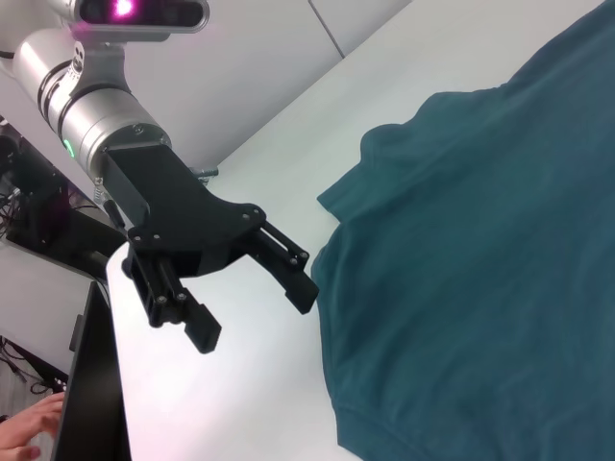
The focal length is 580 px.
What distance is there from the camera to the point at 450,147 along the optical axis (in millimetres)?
508

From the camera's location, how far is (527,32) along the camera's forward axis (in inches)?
22.79

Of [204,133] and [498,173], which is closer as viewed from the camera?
[498,173]

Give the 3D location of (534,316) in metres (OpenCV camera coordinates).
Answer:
(0.132, 0.050, 0.350)

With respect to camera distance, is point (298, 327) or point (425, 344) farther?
point (298, 327)

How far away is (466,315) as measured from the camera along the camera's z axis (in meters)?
0.38

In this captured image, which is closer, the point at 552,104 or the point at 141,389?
the point at 552,104

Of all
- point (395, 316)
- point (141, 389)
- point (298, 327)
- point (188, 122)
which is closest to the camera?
point (395, 316)

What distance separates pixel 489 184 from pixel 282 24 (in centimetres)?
44.2

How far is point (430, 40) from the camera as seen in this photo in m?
0.69

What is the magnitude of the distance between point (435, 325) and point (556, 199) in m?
0.12

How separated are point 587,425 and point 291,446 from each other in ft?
0.62

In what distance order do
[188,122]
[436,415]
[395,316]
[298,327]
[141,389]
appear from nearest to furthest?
[436,415] < [395,316] < [298,327] < [141,389] < [188,122]

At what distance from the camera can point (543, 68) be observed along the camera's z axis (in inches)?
20.47

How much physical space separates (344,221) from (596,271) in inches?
8.85

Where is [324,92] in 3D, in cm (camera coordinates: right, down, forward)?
(1.4, -18.4, 76.6)

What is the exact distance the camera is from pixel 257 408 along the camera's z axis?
437 mm

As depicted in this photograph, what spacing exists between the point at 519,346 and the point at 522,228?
9.7 cm

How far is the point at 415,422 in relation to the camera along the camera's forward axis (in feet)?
1.14

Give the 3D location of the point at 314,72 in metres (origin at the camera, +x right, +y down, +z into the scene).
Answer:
(0.001, -0.225, 0.822)

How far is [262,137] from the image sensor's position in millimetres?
786

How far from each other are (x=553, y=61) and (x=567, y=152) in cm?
13.0

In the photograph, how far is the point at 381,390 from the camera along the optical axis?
1.232 feet
